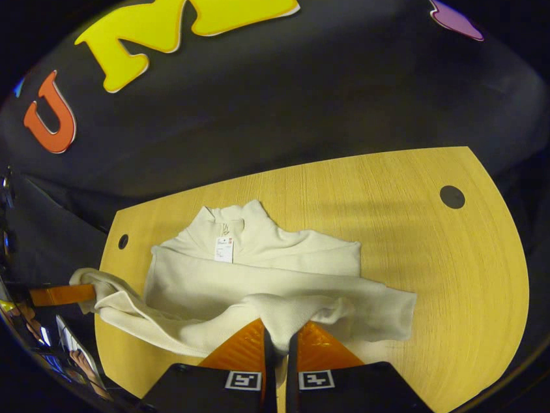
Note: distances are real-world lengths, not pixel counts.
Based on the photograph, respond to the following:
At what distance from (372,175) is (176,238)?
0.455 metres

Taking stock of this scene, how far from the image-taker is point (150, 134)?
36.1cm

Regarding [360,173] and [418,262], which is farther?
[360,173]

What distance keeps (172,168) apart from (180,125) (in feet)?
0.498

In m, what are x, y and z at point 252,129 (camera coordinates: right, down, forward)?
(-0.044, -0.167, 0.375)

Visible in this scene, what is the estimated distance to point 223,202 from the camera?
47.0cm

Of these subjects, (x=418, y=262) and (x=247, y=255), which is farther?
(x=247, y=255)

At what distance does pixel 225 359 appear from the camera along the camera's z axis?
7.3 centimetres

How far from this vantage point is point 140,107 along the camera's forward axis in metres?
0.296

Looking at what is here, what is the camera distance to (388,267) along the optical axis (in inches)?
11.01

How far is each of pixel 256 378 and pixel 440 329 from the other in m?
0.317

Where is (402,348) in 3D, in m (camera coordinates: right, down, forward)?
(0.186, 0.233, 0.194)

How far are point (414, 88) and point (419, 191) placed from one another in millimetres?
226

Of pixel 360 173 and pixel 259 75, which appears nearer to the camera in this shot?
pixel 259 75

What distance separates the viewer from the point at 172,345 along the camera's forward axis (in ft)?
0.433

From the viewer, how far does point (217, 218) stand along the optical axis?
0.431 meters

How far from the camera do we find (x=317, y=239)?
34.1 centimetres

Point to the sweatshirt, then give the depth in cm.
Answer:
[268, 274], 32.7 cm
